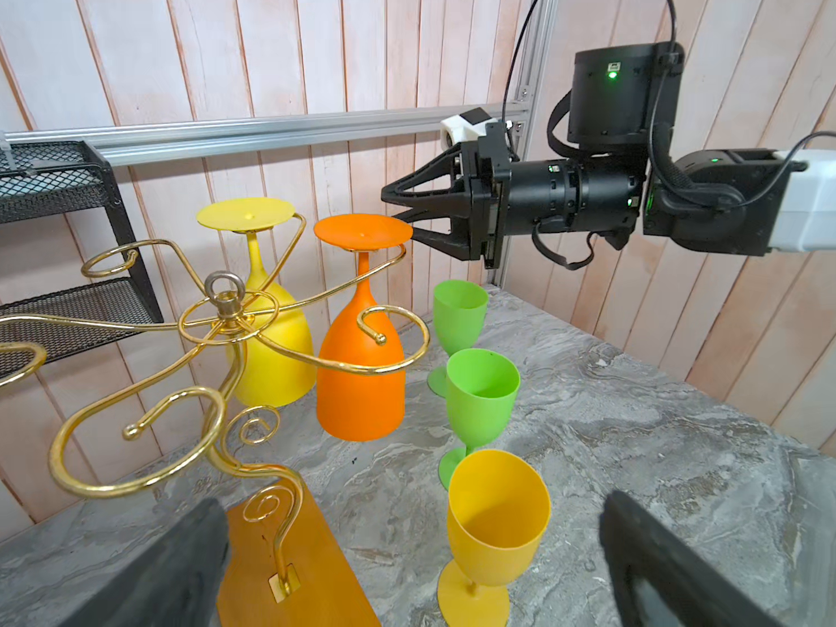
1. Would lining up on the yellow disc located at <240, 215> mean heading right?
Nope
2. How far is the yellow disc located at <240, 215> in front of your fingers, counting only the direction they point? Give it in mm.
220 millimeters ahead.
3. Give the vertical distance between the gripper's pointing direction and the yellow disc located at <240, 215> in the hand-mounted camera view. Give it in mm.
Approximately 9 millimeters up.
